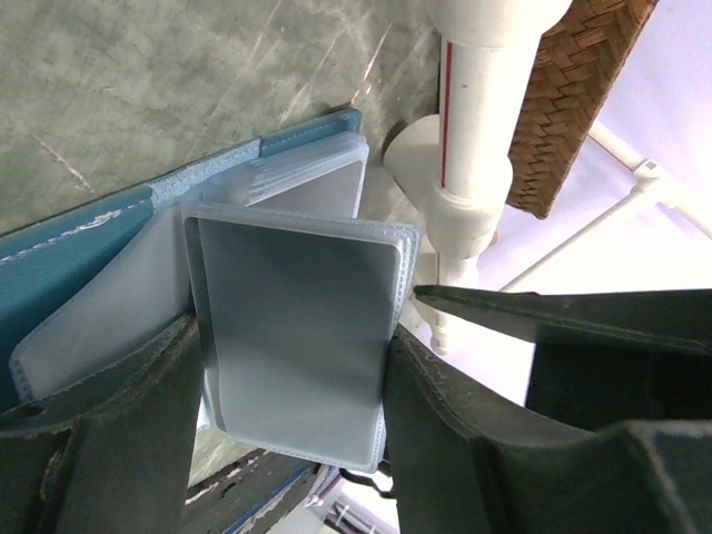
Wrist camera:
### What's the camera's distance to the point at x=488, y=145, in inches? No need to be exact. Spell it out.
Six inches.

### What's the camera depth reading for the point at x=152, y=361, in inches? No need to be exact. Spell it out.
Four inches.

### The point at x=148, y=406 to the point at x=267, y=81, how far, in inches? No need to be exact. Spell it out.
Four inches.

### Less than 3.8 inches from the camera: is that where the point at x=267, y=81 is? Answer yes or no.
No.

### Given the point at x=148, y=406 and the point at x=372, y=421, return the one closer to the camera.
The point at x=148, y=406.

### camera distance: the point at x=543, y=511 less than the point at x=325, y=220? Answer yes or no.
Yes.

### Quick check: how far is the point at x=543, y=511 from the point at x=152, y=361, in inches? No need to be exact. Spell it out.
Three inches.

